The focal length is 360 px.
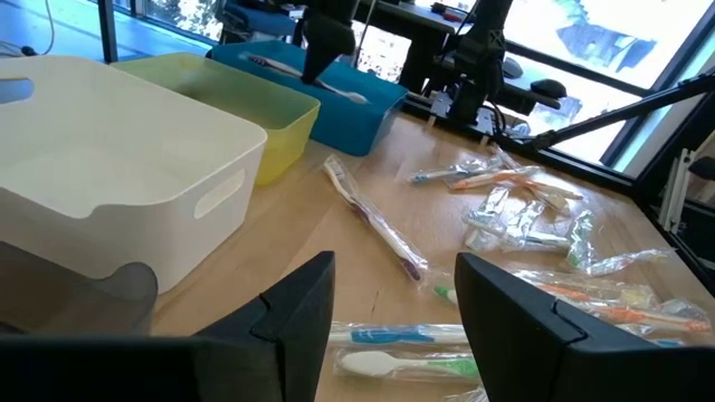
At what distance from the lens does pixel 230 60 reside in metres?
0.502

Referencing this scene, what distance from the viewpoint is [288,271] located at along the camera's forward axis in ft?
0.929

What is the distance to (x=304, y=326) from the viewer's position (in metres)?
0.071

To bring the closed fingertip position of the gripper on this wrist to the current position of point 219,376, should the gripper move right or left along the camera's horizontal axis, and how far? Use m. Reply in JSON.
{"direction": "left", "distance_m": 0.025}

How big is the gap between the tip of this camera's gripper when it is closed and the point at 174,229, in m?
0.155

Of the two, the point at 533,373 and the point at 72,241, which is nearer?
the point at 533,373

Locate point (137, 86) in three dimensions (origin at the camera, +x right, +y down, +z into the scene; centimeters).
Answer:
(-18.8, -10.0, 30.2)

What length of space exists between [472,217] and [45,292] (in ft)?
1.172

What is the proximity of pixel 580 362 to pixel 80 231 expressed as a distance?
9.33 inches

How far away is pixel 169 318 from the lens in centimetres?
22.2

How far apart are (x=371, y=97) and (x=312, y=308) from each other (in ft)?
1.923

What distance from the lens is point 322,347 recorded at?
0.089 meters

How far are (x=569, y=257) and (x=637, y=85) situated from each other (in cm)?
334.3

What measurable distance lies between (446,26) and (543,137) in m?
0.492

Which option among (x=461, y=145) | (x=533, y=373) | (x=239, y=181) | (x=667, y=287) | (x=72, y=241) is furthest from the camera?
(x=461, y=145)

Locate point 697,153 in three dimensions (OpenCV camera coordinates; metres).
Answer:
(0.574, -0.087, 0.610)

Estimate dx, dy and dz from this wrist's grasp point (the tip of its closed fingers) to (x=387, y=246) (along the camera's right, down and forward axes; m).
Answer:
(0.015, 0.021, 0.236)

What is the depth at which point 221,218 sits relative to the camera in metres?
0.262

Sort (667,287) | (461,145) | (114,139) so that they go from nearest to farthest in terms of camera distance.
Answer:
1. (114,139)
2. (667,287)
3. (461,145)

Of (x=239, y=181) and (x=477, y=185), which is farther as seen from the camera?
(x=477, y=185)

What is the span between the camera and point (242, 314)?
66mm

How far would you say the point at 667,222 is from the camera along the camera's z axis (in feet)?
1.924

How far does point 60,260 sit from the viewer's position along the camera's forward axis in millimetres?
228

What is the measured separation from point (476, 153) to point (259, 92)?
1.269ft

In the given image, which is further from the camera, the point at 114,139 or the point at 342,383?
the point at 114,139

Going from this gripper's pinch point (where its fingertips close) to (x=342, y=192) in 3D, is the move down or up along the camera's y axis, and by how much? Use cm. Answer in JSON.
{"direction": "up", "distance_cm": 3.2}

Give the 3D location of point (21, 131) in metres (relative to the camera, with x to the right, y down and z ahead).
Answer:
(-0.271, -0.059, 0.286)
